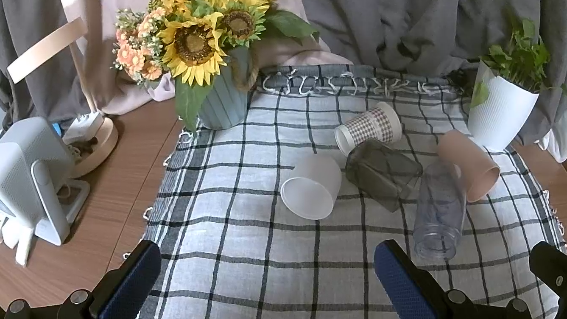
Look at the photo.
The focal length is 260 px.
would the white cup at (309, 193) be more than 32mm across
yes

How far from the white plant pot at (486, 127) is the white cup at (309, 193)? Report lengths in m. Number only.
0.397

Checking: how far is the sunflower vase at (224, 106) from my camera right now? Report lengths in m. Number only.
0.454

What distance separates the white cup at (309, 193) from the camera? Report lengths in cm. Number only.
31.4

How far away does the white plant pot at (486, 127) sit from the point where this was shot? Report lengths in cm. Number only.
37.3

